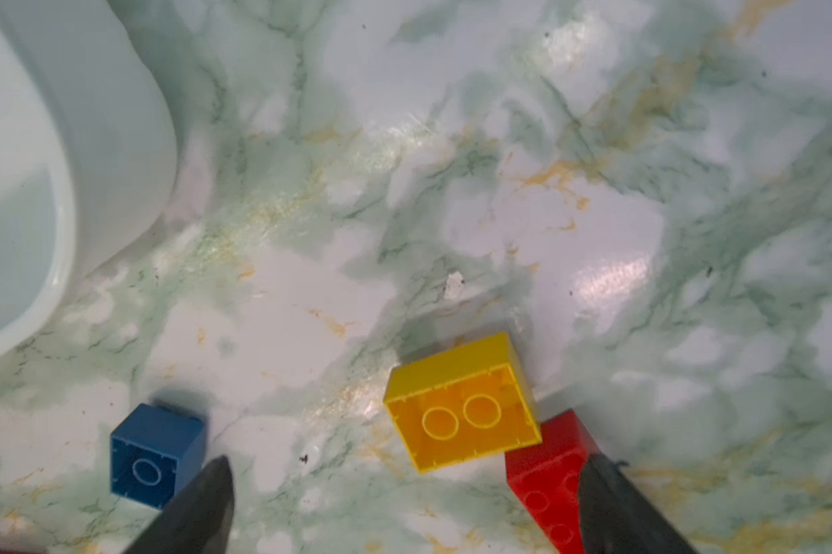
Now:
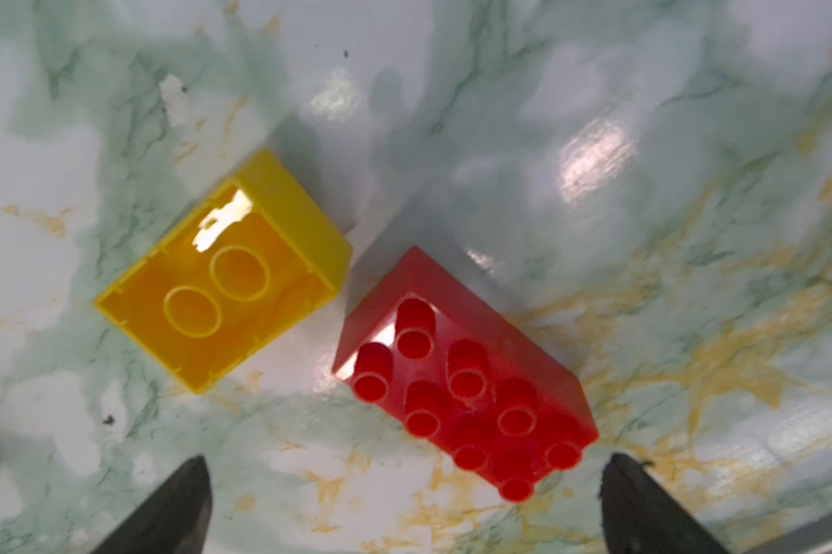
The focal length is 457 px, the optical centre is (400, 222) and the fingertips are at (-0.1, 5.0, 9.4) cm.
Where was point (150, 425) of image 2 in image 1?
[332, 470]
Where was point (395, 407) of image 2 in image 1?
[546, 518]
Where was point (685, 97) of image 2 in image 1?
[770, 375]
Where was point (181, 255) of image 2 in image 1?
[450, 391]
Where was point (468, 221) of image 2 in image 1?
[611, 405]
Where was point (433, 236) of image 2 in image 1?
[585, 408]
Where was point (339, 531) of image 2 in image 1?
out of view
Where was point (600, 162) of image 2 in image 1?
[708, 395]
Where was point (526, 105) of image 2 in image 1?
[671, 351]
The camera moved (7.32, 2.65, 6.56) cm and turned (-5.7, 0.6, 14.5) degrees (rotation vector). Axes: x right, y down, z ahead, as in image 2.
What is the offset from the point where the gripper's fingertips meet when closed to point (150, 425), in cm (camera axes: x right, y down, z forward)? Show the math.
In image 1: (332, 470)
Lens distortion: small
With the camera's turn undone = (332, 470) rotated by (5.7, -0.6, -14.5) degrees = (386, 424)
Parallax in x = 386 - 150 = 236 px
Pixels from centre = 386 - 400 = -14 px
Depth = (focal length · move right - pixels from centre · move ahead) / parallax = (457 · 7.32 - (-14) · 6.56) / 236 = (3345.24 - (-91.84)) / 236 = 3437.08 / 236 = 14.6 cm
Right of the camera ≈ -8.1 cm
Down from the camera ≈ 6.1 cm
From the fingertips = (right, down, depth) - fingertips = (-8.1, 6.1, 14.6) - (-0.1, 5.0, 9.4) = (-8.0, 1.1, 5.2) cm
Would the fingertips close on that exact spot? no
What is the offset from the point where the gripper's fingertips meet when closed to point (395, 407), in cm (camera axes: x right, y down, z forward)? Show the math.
In image 1: (546, 518)
Lens distortion: small
With the camera's turn undone = (546, 518) rotated by (5.7, -0.6, -14.5) degrees = (593, 415)
Parallax in x = 593 - 395 = 198 px
Pixels from centre = 593 - 400 = 193 px
Depth = (focal length · move right - pixels from centre · move ahead) / parallax = (457 · 7.32 - 193 · 6.56) / 198 = (3345.24 - 1266.08) / 198 = 2079.16 / 198 = 10.5 cm
Right of the camera ≈ -0.1 cm
Down from the camera ≈ 4.0 cm
From the fingertips = (right, down, depth) - fingertips = (-0.1, 4.0, 10.5) - (-0.1, 5.0, 9.4) = (0.0, -1.0, 1.1) cm
Would the fingertips close on that exact spot? maybe
